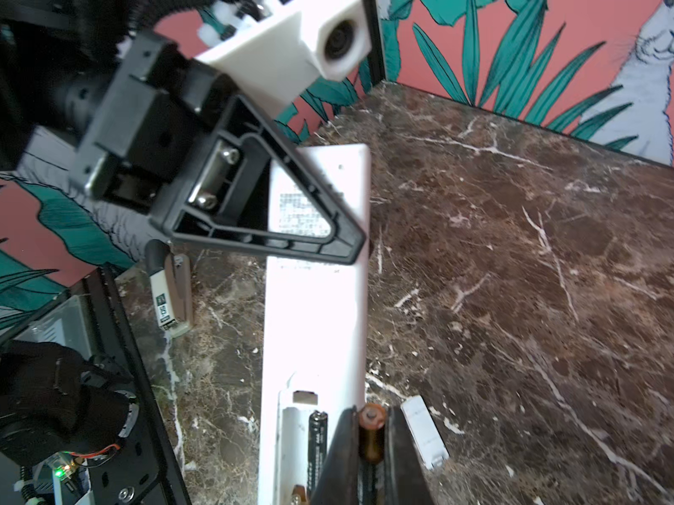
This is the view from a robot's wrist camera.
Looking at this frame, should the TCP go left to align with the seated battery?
Yes
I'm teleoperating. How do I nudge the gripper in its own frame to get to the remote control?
0.8 inches to the left, 0.4 inches up, 1.7 inches forward
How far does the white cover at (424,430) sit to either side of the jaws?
2.4 inches to the right
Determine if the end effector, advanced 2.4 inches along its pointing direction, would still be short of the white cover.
Yes
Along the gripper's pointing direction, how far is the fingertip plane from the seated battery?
0.7 inches
